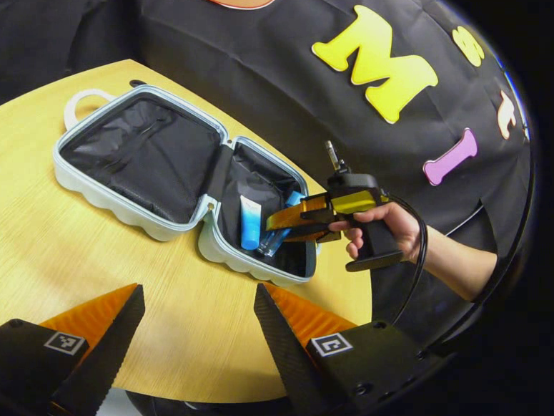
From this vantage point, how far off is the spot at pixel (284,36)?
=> About 42.4 centimetres.
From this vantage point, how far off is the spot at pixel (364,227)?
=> About 32.1 centimetres.
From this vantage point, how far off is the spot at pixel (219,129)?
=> About 43.2 centimetres.
